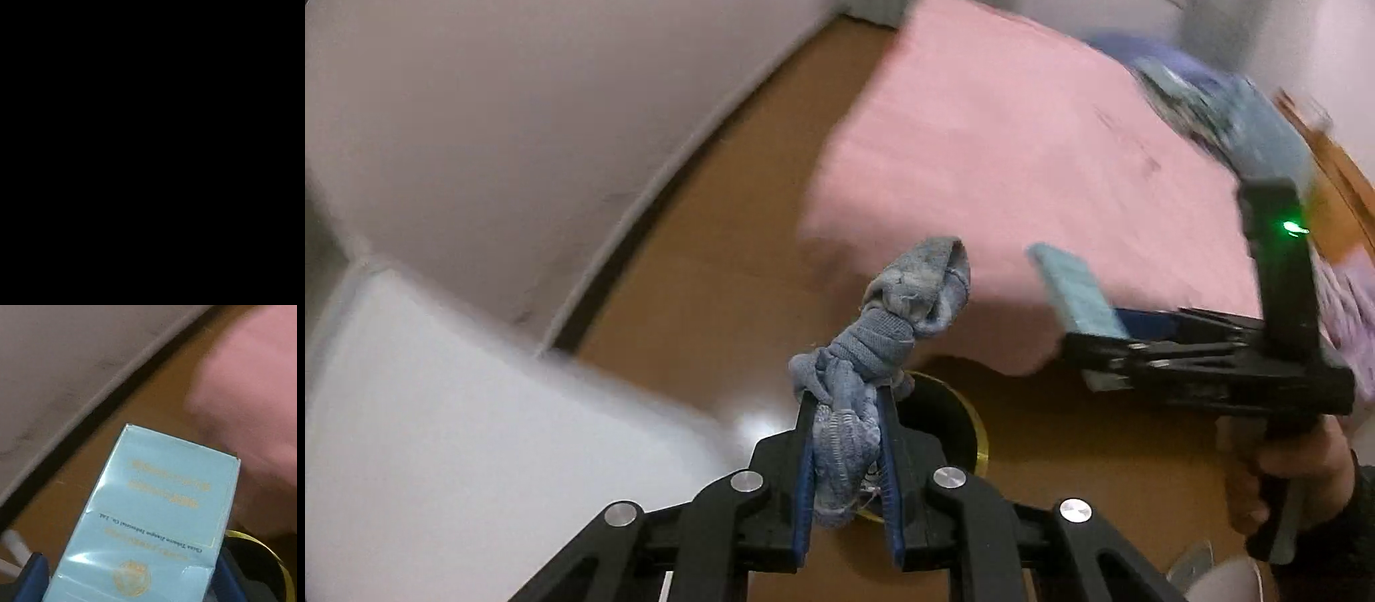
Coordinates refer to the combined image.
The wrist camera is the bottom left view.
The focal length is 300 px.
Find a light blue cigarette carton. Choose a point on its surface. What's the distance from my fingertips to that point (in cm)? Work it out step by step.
Where the fingertips would meet: pixel (132, 564), depth ≈ 12.9 cm
Light blue cigarette carton: pixel (143, 544), depth ≈ 10.0 cm
Forward = object depth − fingertip depth = 10.0 − 12.9 = -2.9 cm
Right of the fingertips ≈ 0.4 cm
Down from the fingertips ≈ -1.6 cm
Total distance = √(forward² + right² + down²) = √((-2.9)² + 0.4² + (-1.6)²) = 3.3 cm
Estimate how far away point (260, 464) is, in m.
0.426
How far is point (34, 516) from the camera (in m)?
1.009
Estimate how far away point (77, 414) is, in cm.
104.6
